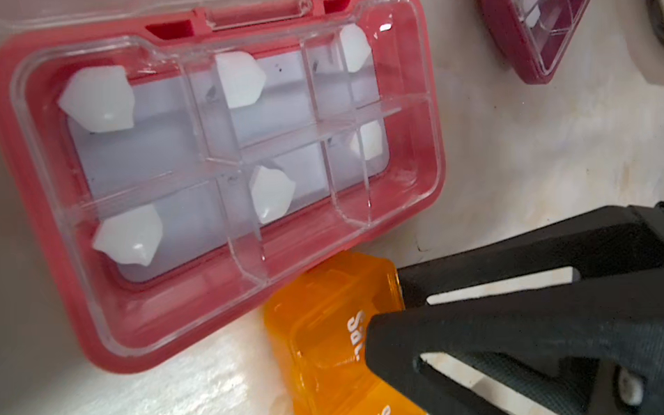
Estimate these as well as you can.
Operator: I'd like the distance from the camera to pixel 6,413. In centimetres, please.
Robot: Approx. 10.3 cm.
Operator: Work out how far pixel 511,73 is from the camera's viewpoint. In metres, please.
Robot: Approx. 0.211 m.
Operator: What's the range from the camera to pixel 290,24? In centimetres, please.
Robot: Approx. 12.0 cm.
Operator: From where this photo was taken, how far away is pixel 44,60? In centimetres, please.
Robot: Approx. 8.6 cm.
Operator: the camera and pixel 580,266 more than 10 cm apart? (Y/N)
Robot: Y.
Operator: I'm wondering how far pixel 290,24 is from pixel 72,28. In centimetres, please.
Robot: Approx. 5.0 cm.
